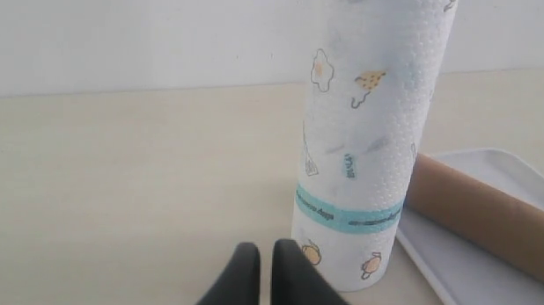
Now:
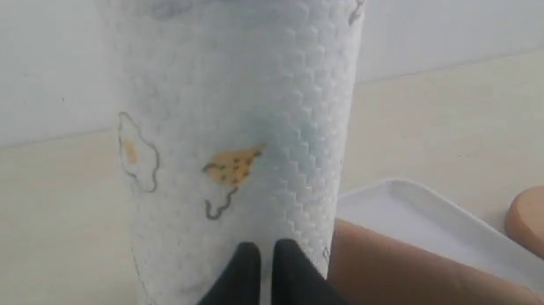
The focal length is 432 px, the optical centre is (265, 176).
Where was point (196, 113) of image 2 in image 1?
[357, 50]
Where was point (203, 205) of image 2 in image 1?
[351, 100]
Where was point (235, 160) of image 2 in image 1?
[372, 76]
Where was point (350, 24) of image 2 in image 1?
[444, 11]
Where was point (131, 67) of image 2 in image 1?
[330, 25]
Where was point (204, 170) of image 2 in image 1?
[355, 80]
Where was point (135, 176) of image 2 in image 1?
[318, 83]
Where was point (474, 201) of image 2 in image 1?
out of view
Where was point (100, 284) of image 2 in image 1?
[256, 181]
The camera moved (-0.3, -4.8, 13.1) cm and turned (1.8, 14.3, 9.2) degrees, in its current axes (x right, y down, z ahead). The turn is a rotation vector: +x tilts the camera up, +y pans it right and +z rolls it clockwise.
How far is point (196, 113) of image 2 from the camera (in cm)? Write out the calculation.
Match in image 1: (357, 50)
Lens distortion: small
Without the rotation = (357, 50) rotated by (-1.8, -14.3, -9.2) degrees = (228, 62)
Shift in y = 62 - 113 = -51 px
Pixels from centre = 62 - 176 = -114 px
Depth = (focal length · move down - pixels from centre · move ahead) / shift = (432 · (-4.8) - (-114) · 13.1) / (-51) = (-2073.6 - (-1493.4)) / (-51) = -580.2 / (-51) = 11.4 cm
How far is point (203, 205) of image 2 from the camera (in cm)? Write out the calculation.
Match in image 1: (351, 100)
Lens distortion: small
Without the rotation = (351, 100) rotated by (-1.8, -14.3, -9.2) degrees = (230, 111)
Shift in y = 111 - 205 = -94 px
Pixels from centre = 111 - 176 = -65 px
Depth = (focal length · move down - pixels from centre · move ahead) / shift = (432 · (-4.8) - (-65) · 13.1) / (-94) = (-2073.6 - (-851.5)) / (-94) = -1222.1 / (-94) = 13.0 cm
